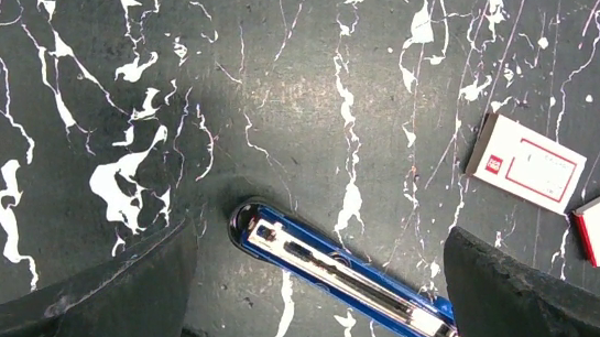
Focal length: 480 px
Q: How wide is the red-and-white box at (519,160), so I know how far to open the claw?
A: 1.5 inches
